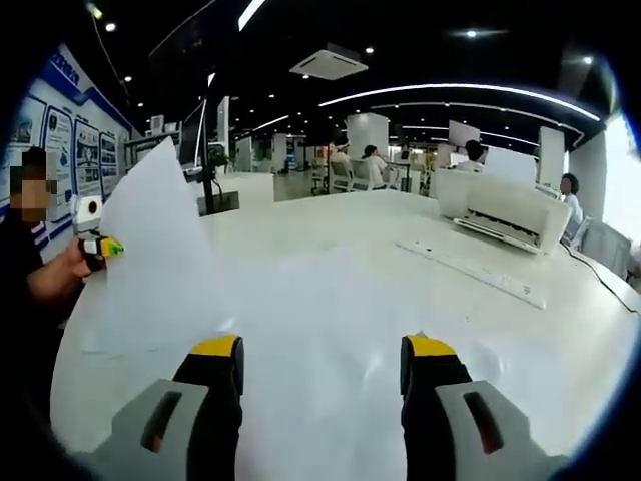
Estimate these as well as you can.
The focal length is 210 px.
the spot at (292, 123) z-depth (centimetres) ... 468
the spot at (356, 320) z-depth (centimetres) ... 19
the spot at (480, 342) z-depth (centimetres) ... 14
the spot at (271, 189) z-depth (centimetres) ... 200
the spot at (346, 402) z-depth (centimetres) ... 11
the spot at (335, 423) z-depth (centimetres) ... 10
